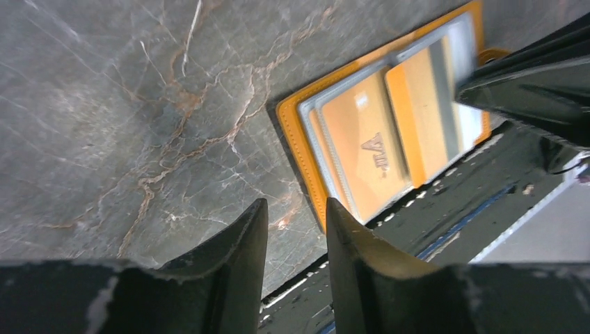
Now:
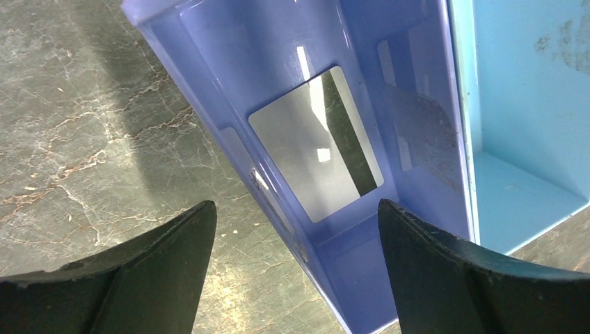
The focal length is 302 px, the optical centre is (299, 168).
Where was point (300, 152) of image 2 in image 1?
out of view
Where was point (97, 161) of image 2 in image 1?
out of view
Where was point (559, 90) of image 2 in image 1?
out of view
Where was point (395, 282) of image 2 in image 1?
on the gripper
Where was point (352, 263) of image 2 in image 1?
out of view
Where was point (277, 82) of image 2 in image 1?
out of view
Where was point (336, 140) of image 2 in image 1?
out of view
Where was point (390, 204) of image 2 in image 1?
on the gripper
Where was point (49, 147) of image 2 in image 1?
out of view
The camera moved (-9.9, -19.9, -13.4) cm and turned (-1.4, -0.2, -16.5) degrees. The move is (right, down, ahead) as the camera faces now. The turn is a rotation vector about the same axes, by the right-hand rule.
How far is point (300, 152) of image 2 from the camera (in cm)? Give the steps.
In image 1: out of view, so can't triangulate
Depth by eye ≈ 16.8 cm
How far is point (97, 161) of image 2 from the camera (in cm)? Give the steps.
In image 1: out of view, so can't triangulate
Depth by eye ≈ 14.3 cm
